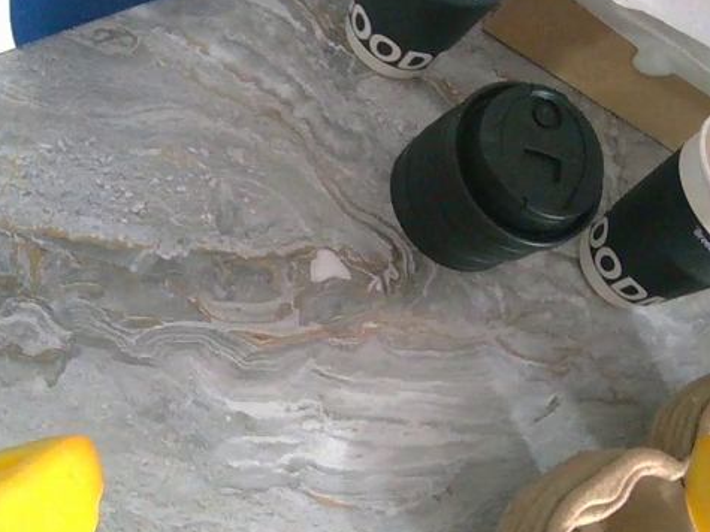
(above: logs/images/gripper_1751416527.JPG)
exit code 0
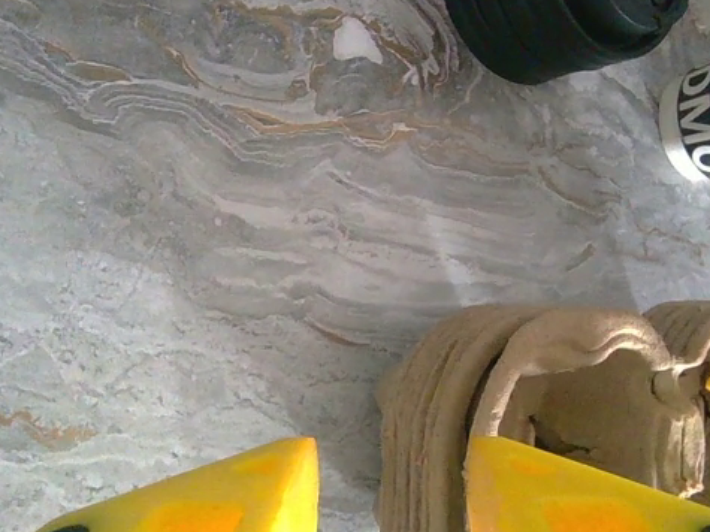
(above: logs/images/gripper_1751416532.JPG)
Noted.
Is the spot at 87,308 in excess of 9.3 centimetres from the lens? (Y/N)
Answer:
Y
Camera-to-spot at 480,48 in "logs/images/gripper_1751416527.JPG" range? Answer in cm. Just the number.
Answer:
40.2
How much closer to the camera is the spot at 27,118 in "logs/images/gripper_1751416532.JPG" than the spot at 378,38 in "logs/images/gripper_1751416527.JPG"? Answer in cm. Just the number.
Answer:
16.3
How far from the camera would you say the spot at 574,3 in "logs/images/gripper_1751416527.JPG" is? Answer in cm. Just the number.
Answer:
36.1
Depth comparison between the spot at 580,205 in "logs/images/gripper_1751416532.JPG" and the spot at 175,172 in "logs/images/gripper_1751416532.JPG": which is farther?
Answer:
spot at 580,205 in "logs/images/gripper_1751416532.JPG"
